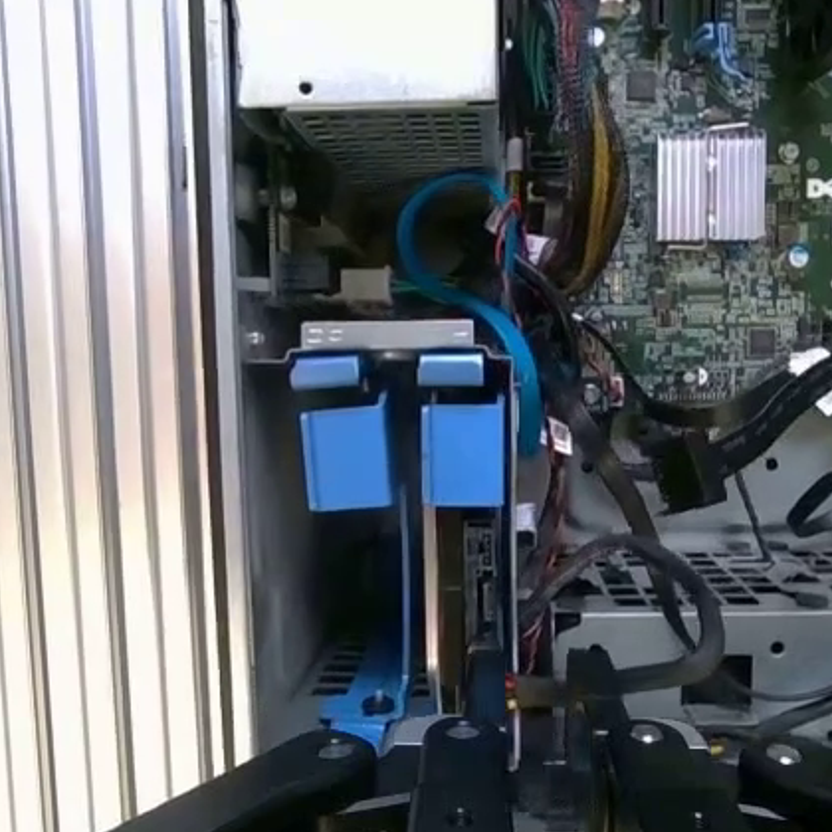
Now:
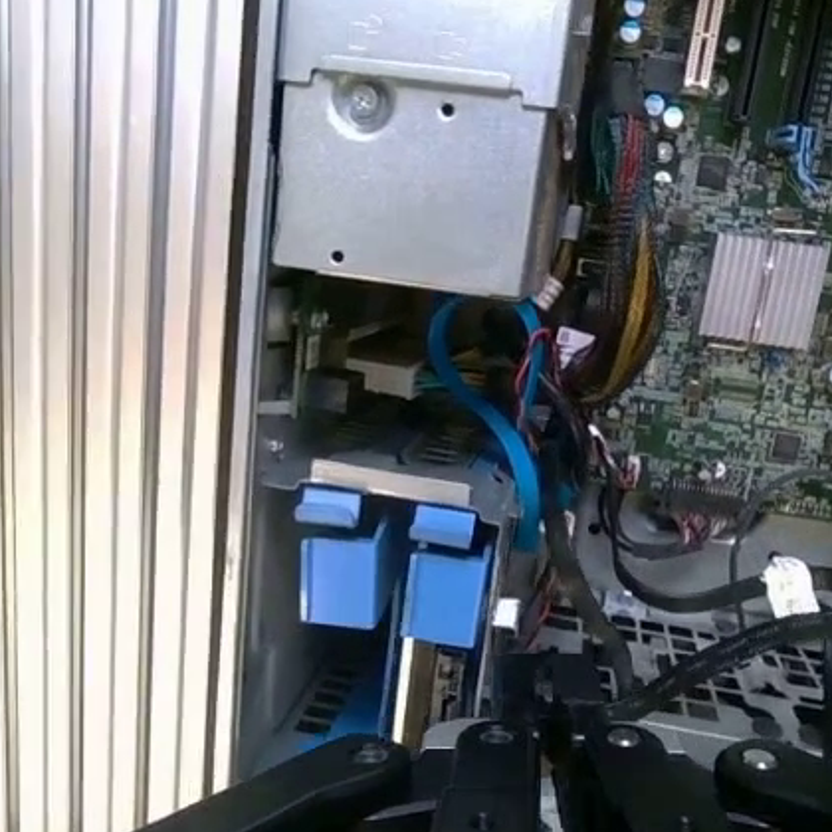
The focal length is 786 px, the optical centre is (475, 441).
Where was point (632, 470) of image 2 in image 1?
[617, 388]
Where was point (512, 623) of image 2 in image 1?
[529, 526]
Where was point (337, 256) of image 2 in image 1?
[305, 88]
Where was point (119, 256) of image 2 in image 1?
[56, 270]
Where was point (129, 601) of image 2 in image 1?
[99, 646]
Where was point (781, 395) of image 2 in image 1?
[747, 290]
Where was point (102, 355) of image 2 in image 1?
[45, 377]
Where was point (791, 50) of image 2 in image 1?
out of view
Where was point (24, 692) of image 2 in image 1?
out of view
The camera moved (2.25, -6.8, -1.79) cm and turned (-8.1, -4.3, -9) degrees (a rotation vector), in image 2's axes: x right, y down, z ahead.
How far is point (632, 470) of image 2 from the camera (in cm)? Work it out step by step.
In image 1: (617, 388)
Lens distortion: small
Without the rotation = (617, 388) rotated by (8.1, 4.3, 9) degrees = (698, 302)
Shift in y = 302 - 470 = -168 px
Pixels from centre = 302 - 441 = -139 px
Depth = (focal length × move down - pixels from centre × move ahead) / shift = (786 × (-6.8) - (-139) × (-1.79)) / (-168) = (-5344.8 - 248.81) / (-168) = -5593.61 / (-168) = 33.3 cm
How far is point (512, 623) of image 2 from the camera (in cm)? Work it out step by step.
In image 1: (529, 526)
Lens distortion: small
Without the rotation = (529, 526) rotated by (8.1, 4.3, 9) degrees = (583, 427)
Shift in y = 427 - 623 = -196 px
Pixels from centre = 427 - 441 = -14 px
Depth = (focal length × move down - pixels from centre × move ahead) / shift = (786 × (-6.8) - (-14) × (-1.79)) / (-196) = (-5344.8 - 25.06) / (-196) = -5369.86 / (-196) = 27.4 cm
